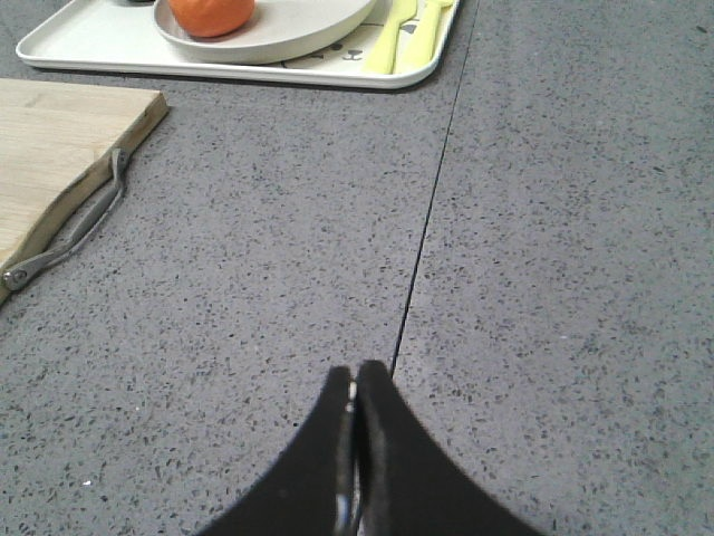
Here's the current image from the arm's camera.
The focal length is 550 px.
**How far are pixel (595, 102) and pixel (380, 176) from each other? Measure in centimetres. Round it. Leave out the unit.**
16

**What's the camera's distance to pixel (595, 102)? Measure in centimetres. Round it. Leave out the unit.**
37

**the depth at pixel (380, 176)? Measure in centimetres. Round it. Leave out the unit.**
34

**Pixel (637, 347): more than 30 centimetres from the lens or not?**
no

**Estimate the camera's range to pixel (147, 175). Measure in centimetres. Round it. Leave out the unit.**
37

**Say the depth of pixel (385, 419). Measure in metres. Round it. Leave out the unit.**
0.09

